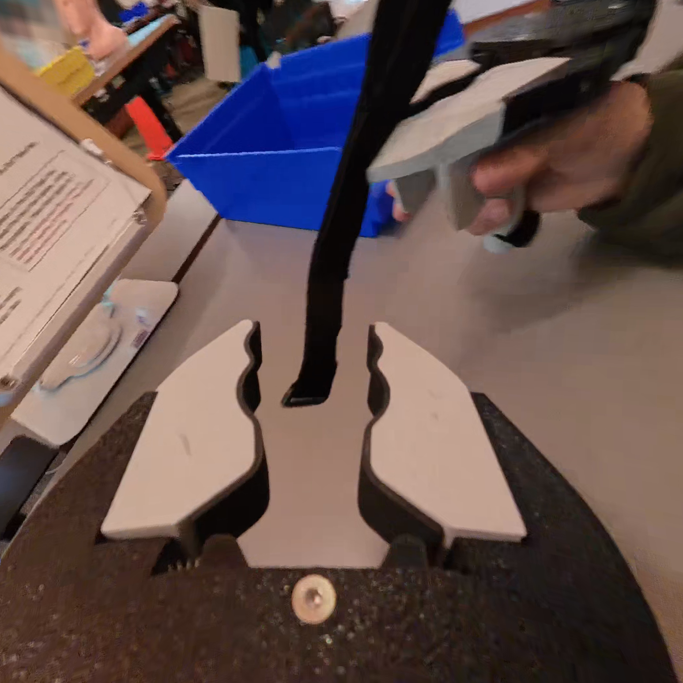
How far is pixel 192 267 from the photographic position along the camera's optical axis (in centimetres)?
46.5

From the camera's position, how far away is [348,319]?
320 millimetres

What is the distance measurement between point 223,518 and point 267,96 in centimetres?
60.4

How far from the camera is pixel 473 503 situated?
2.60 inches

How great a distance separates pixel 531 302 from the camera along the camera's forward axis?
0.27m

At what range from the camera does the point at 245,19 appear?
2.77 meters

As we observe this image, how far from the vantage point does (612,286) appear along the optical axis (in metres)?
0.26

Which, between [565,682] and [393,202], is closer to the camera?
[565,682]

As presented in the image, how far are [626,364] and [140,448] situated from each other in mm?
261

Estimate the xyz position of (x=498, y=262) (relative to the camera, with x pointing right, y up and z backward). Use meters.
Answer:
(0.125, 0.063, -0.301)

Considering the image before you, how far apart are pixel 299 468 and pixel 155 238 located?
48.3 cm

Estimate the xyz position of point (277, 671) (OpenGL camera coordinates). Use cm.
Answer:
(-0.8, -4.0, -4.1)

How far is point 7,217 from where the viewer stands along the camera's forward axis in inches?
11.36

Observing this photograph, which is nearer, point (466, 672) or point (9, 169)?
point (466, 672)

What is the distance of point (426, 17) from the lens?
12.9cm

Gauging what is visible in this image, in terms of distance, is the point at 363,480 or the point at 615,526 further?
the point at 615,526

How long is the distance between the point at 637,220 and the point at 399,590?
27.5 centimetres

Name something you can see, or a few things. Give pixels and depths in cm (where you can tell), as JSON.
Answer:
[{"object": "grey table", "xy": [534, 390], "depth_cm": 23.2}, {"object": "blue bin", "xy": [281, 150]}, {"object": "strap", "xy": [351, 207], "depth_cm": 15.7}]
